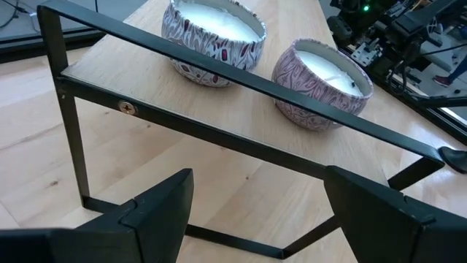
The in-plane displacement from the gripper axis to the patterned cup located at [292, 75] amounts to 24 mm to the right and 40 mm up.
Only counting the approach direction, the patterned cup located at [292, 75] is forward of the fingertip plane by 47 mm.
